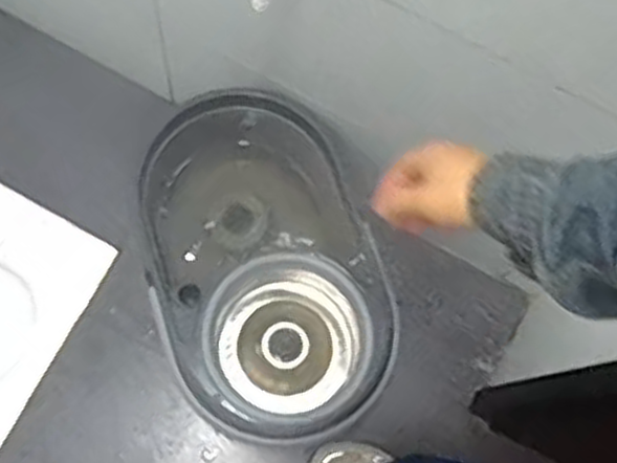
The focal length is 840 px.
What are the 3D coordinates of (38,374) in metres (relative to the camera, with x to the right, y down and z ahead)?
(-0.427, 0.226, 1.285)

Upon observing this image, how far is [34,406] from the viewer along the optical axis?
1253 millimetres

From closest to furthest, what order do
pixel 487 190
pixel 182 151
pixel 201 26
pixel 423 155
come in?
pixel 487 190, pixel 423 155, pixel 201 26, pixel 182 151

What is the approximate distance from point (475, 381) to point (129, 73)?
30.71 inches

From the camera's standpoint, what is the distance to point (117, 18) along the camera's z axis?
54.58 inches

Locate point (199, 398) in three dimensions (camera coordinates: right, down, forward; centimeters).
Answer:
(-13.3, 20.3, 100.2)

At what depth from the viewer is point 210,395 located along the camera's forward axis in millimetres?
1000

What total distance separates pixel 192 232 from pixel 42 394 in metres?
0.35

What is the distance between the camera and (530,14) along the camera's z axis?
2.475 ft

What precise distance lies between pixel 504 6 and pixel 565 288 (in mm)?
354

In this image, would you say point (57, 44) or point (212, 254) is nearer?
point (212, 254)

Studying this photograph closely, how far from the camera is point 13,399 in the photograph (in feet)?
4.18

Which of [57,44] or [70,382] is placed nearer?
[70,382]

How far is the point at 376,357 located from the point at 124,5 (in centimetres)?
73.1

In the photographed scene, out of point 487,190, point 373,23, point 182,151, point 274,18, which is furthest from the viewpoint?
point 182,151

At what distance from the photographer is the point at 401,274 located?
1367 mm

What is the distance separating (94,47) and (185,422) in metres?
0.66

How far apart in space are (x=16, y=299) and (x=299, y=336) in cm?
52.0

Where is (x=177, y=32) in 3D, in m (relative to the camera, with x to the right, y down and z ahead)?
(-0.175, -0.264, 1.109)

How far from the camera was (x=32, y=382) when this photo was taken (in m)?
1.28

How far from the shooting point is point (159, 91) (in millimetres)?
1426

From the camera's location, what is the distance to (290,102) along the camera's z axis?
1117 millimetres
